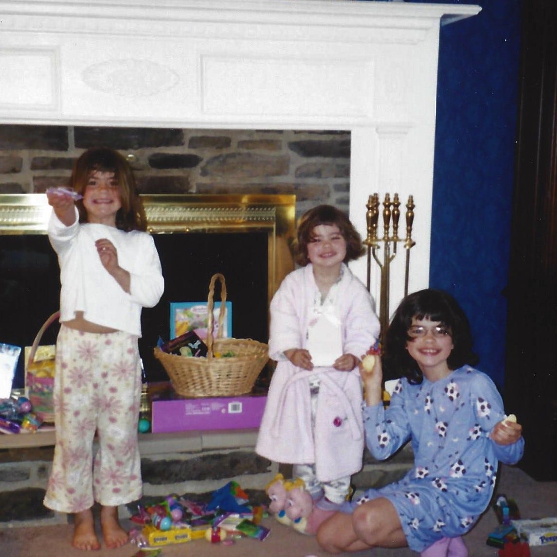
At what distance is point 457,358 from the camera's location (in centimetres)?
190

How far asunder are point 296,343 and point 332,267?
0.92 feet

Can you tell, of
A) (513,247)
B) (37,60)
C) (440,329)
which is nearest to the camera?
(440,329)

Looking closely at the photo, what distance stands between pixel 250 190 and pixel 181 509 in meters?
1.17

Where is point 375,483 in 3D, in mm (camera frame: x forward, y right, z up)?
(2371, 353, -745)

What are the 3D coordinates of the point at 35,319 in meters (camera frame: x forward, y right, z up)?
(2.49, -0.93, -0.16)

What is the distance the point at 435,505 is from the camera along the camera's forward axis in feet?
5.85

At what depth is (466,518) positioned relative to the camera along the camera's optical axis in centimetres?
180

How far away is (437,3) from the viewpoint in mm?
2498

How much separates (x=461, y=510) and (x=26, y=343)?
5.53 feet

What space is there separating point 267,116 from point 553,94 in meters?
1.07

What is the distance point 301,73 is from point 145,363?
128 centimetres

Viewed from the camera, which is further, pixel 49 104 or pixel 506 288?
pixel 506 288

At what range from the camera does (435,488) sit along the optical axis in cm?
182

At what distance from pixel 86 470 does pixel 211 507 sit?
0.45 meters

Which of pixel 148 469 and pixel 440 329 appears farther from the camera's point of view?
pixel 148 469

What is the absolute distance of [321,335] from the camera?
213cm

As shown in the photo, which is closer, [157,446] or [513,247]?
[157,446]

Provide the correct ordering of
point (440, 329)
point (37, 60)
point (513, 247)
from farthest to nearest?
point (513, 247)
point (37, 60)
point (440, 329)

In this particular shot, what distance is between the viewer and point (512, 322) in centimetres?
269

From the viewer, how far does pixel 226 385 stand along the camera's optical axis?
2.38 metres

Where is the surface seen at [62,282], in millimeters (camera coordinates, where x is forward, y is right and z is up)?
(2109, -699, -12)

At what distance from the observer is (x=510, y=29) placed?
2.63 m
